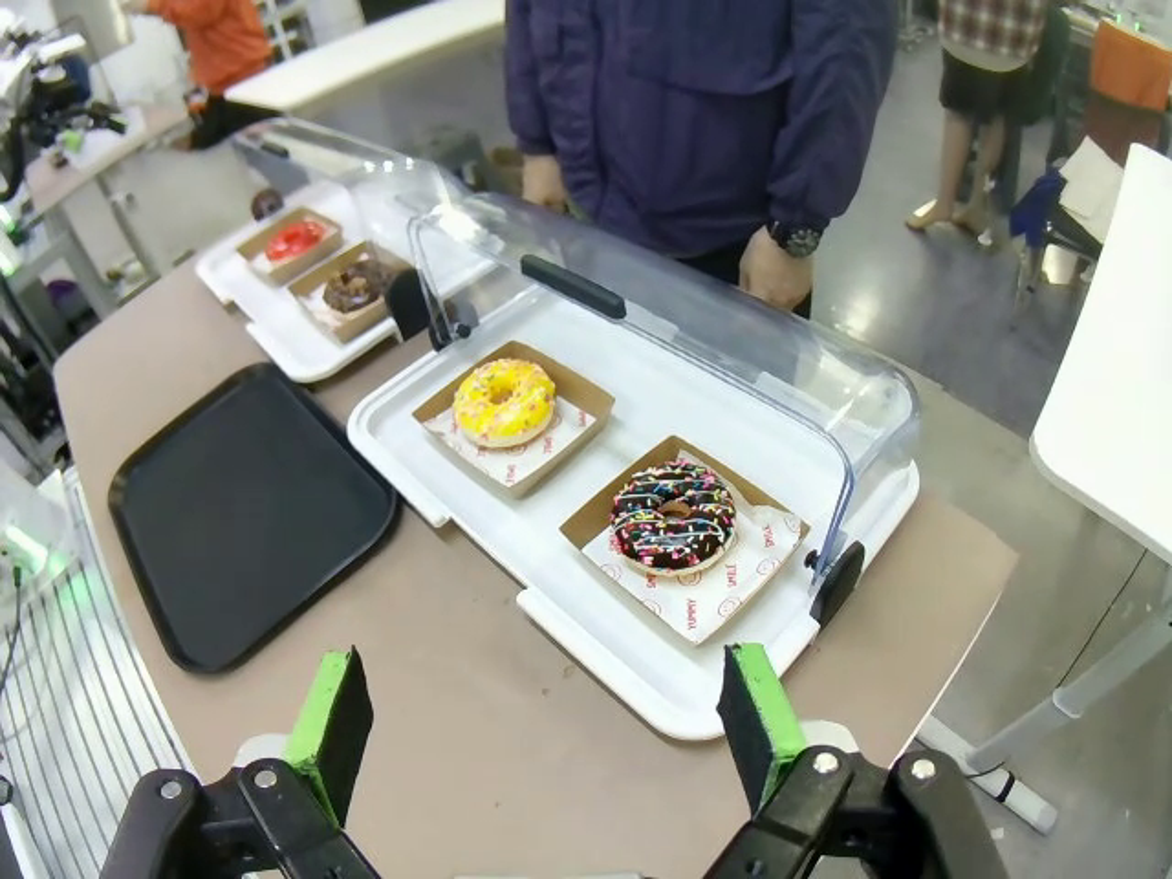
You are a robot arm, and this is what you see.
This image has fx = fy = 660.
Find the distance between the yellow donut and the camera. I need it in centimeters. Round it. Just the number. 59
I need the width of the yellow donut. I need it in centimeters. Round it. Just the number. 10
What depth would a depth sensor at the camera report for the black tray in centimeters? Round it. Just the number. 59
